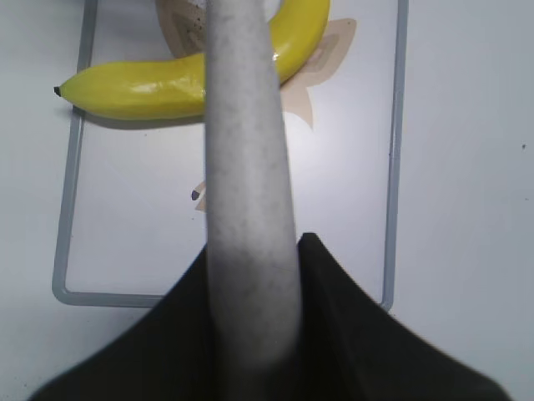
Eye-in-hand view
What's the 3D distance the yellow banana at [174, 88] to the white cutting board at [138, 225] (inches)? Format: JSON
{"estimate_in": 3.6}
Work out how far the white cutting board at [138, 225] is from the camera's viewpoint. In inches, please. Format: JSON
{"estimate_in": 10.5}
